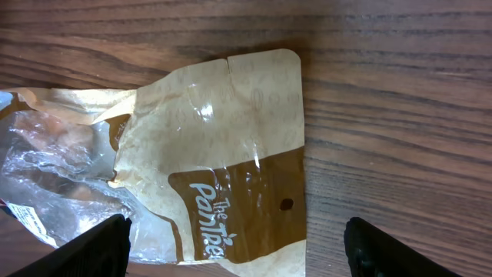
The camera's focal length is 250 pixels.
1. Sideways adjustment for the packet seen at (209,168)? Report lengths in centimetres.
1.5 cm to the left
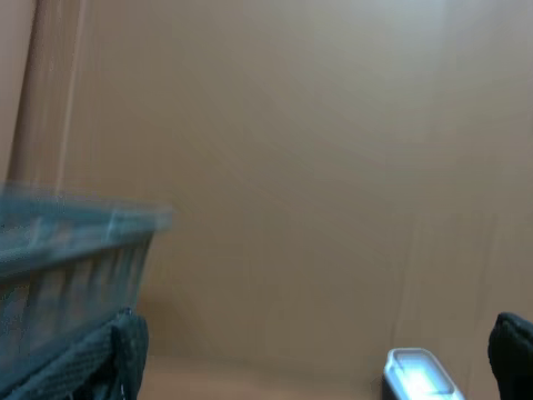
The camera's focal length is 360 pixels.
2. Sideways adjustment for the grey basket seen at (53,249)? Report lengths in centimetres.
17.5 cm to the left
